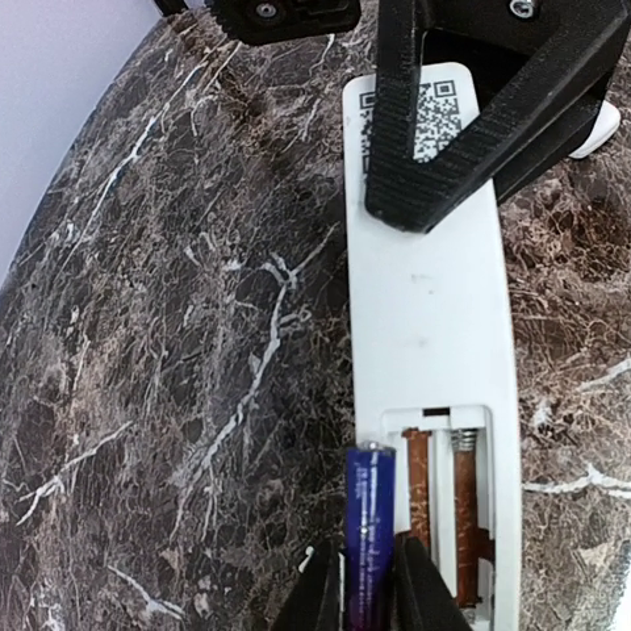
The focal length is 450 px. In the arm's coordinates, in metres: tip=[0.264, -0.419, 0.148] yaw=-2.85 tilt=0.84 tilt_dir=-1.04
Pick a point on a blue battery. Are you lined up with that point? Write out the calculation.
Blue battery: at (371, 463)
Spot straight below the gripper: (369, 556)
Gap right in the image ≈ 0.005 m
Gap up in the image ≈ 0.020 m
Image right, in the arm's axes = (cos(yaw), sin(yaw)) = (cos(-2.85), sin(-2.85)) = (-0.958, -0.287)
Image up, in the arm's axes = (-sin(yaw), cos(yaw)) = (0.287, -0.958)
Move = gap right × image right + gap up × image up = 0.005 × (-0.958, -0.287) + 0.020 × (0.287, -0.958) = (0.001, -0.021) m
Target = tip + move = (0.264, -0.419) + (0.001, -0.021) = (0.265, -0.440) m
Length of the move = √(0.001² + (-0.021)²) = 0.021 m
Lined up (within 0.02 m)? 0.021 ≥ 0.02, so no
